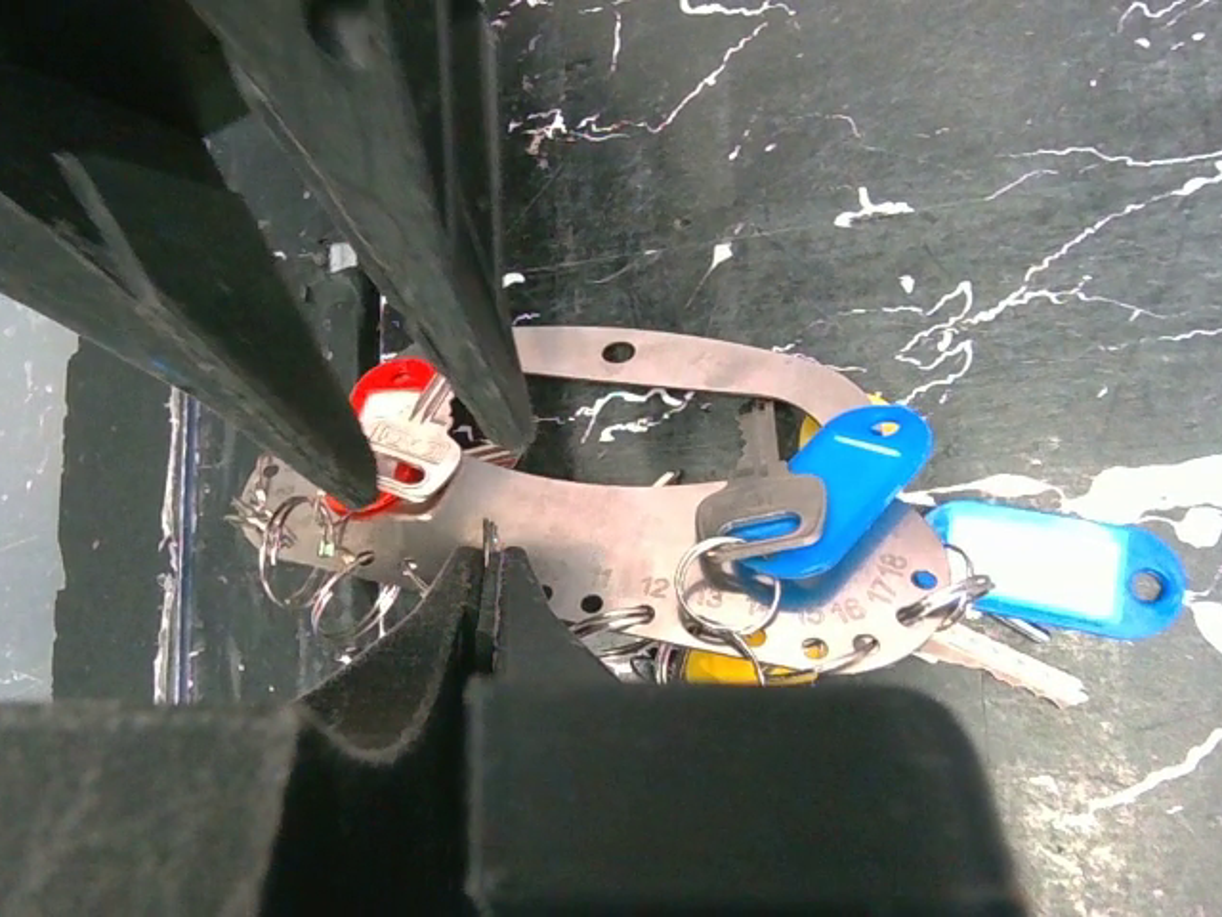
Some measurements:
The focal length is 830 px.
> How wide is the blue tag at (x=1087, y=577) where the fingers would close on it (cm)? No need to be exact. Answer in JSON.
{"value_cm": 2}
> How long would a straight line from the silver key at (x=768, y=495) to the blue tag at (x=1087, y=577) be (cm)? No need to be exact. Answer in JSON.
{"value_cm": 6}
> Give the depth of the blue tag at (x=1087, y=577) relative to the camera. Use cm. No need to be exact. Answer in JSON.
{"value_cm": 15}
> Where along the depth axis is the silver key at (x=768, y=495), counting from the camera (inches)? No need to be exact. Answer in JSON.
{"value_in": 6}
